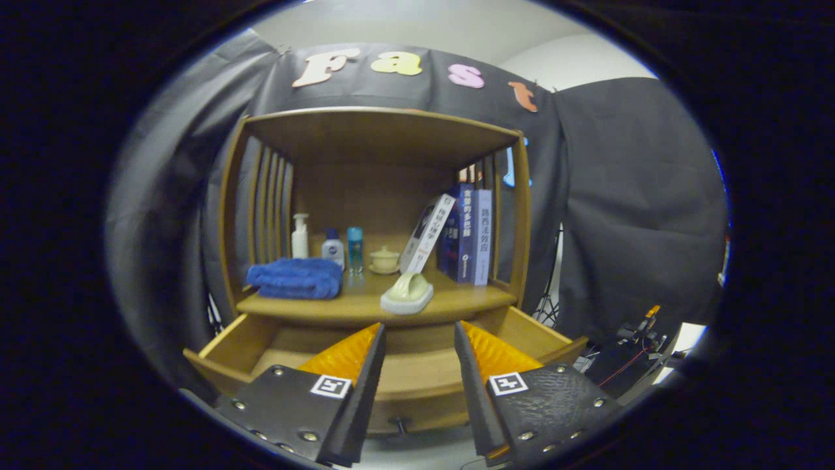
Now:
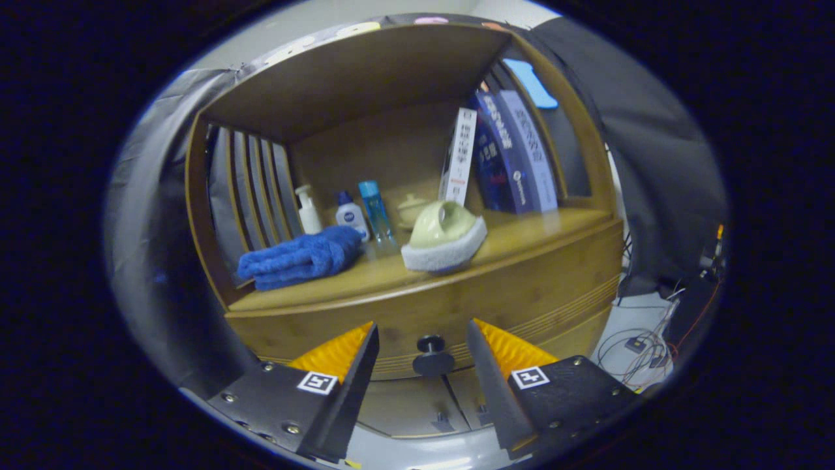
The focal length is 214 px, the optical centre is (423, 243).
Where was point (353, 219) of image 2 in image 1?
[335, 252]
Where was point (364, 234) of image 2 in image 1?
[341, 265]
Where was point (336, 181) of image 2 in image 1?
[327, 213]
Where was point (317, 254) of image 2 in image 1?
[321, 285]
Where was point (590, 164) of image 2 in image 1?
[516, 263]
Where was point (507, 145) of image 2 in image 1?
[466, 234]
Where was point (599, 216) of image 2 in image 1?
[509, 299]
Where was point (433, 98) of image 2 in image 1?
[429, 167]
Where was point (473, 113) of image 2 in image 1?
[452, 201]
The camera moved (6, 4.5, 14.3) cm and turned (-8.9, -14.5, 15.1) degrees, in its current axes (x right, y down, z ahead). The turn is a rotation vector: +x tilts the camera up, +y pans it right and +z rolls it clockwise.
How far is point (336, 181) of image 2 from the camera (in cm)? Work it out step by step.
Same point in image 1: (327, 213)
Lens distortion: too large to triangulate
Estimated depth ≈ 48.7 cm
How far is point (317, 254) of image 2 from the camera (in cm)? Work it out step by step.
Same point in image 1: (321, 285)
Lens distortion: too large to triangulate
Estimated depth ≈ 23.4 cm
